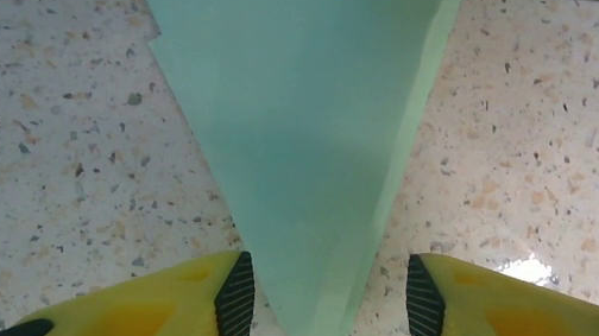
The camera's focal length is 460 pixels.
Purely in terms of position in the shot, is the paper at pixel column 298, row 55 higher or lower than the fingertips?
Higher.
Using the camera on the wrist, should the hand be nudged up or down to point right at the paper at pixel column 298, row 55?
Up.
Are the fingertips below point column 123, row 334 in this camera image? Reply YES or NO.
NO.
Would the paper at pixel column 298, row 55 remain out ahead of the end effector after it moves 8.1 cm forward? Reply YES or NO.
NO.
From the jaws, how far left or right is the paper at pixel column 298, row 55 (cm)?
Left by 0.9 cm.
